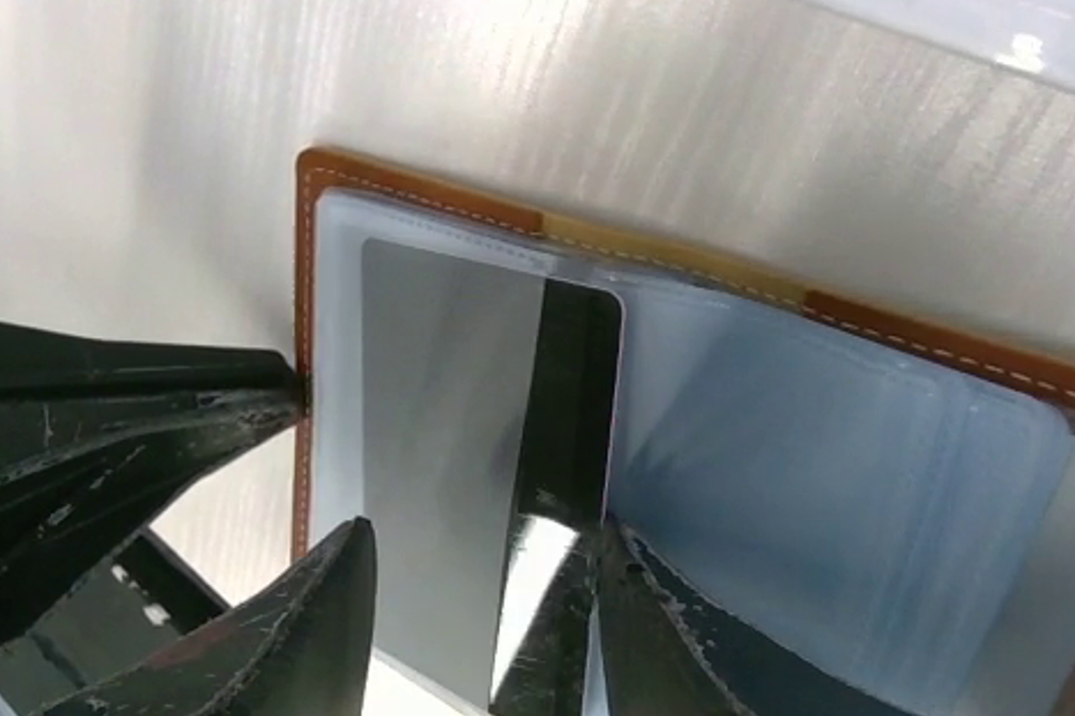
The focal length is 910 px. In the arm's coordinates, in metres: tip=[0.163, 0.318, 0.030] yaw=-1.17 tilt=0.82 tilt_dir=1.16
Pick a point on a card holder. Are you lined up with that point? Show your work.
Card holder: at (1002, 420)
Going straight down, the gripper lands at: (529, 514)
Error right in the image ≈ 0.070 m
Error up in the image ≈ 0.031 m
Image right, in the arm's axes = (cos(yaw), sin(yaw)) = (cos(-1.17), sin(-1.17)) = (0.390, -0.921)
Image up, in the arm's axes = (-sin(yaw), cos(yaw)) = (0.921, 0.390)
Move = error right * image right + error up * image up = 0.070 * (0.390, -0.921) + 0.031 * (0.921, 0.390) = (0.056, -0.052) m
Goal = tip + move = (0.163, 0.318) + (0.056, -0.052) = (0.219, 0.266) m
Length of the move = sqrt(0.056^2 + (-0.052)^2) = 0.076 m
Lined up (within 0.02 m)? 0.076 >= 0.02, so no
